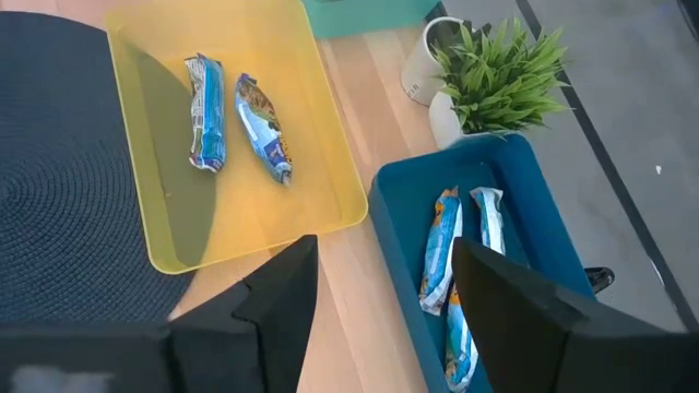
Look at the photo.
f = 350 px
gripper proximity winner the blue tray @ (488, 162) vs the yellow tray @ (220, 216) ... The yellow tray.
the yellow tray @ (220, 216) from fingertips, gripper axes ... Left: 145 mm / down: 89 mm / forward: 230 mm.
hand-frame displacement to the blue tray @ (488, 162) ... Right: 156 mm / down: 56 mm / forward: 322 mm.
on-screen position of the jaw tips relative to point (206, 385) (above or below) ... Above.
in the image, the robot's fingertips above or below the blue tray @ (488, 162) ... Below.
